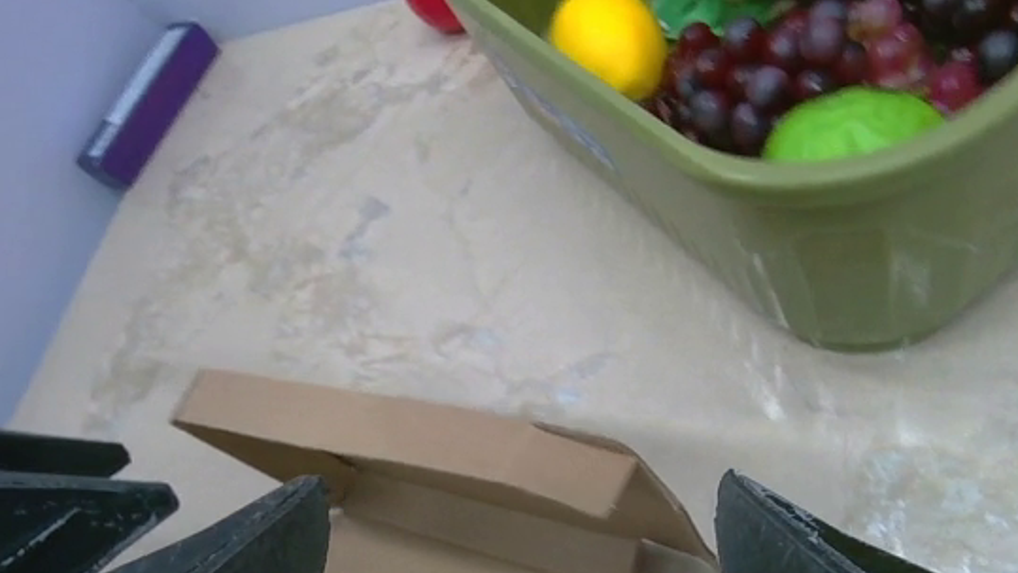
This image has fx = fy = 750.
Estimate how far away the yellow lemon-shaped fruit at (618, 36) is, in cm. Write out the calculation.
Actual size ~ 7.1 cm
Edge pixels: (564, 0), (663, 67)
Size in pixels = sqrt((663 - 564)**2 + (67 - 0)**2) = 120 px
Depth = focal length * actual size / size in pixels = 750 * 7.1 / 120 = 44.4 cm
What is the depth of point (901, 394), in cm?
35.0
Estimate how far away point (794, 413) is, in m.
0.368
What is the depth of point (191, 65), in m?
0.774
